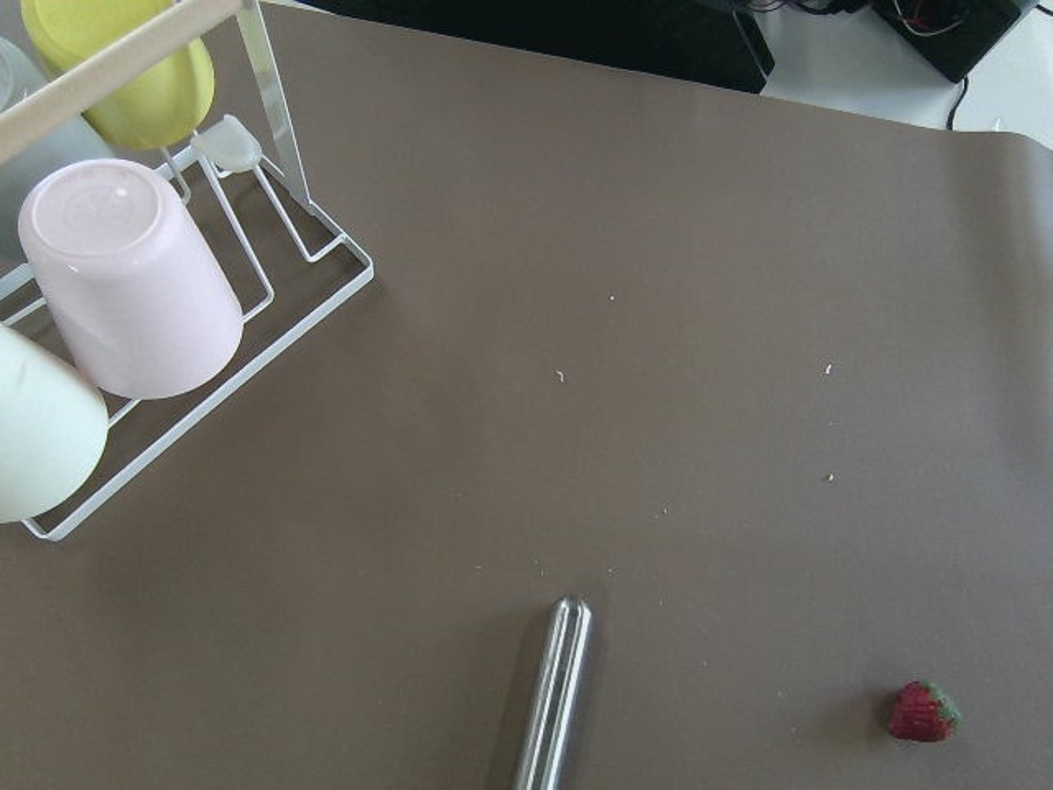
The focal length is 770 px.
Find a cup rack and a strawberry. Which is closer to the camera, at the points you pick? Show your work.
Cup rack: pixel (173, 28), depth ≈ 29.6 cm
Strawberry: pixel (927, 715), depth ≈ 41.3 cm
Comparison: 29.6 < 41.3
Closer: cup rack
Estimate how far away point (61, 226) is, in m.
0.28
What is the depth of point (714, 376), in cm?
48.0
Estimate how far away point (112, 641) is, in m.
0.39
